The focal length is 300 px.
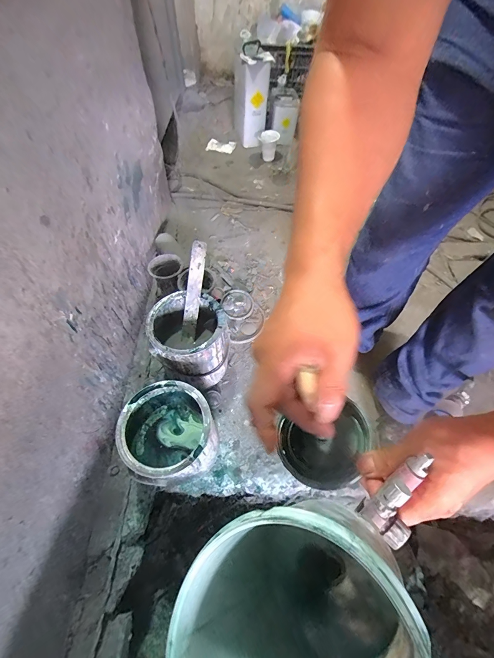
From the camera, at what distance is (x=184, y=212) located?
1154 millimetres

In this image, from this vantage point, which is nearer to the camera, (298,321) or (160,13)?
(298,321)

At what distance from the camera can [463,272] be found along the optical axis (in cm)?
107.4

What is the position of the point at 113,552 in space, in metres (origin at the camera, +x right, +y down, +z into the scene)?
(-0.265, 0.443, 0.596)

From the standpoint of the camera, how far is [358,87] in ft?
0.78

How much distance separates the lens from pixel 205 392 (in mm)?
758

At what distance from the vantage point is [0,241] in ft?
1.15

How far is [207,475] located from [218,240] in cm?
76.8

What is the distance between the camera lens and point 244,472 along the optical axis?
0.68m

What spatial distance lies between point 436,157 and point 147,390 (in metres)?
0.58

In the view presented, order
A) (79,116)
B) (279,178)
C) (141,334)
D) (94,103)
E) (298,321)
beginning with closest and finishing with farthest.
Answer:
(298,321) → (79,116) → (94,103) → (141,334) → (279,178)

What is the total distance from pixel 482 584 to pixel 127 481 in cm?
96.1

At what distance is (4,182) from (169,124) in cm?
147.3

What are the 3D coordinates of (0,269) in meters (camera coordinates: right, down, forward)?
(-0.292, -0.071, 0.357)

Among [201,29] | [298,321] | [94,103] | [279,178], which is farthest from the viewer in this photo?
[201,29]

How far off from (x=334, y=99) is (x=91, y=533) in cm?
76.9

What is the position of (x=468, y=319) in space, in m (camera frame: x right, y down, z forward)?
(0.365, -0.016, 0.497)

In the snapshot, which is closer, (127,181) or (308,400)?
(308,400)

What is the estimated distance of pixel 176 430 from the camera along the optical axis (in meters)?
0.58

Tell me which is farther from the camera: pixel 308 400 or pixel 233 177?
pixel 233 177

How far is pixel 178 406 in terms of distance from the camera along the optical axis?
1.980 ft

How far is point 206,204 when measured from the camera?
3.942 feet

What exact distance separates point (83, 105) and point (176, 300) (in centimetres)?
38.6
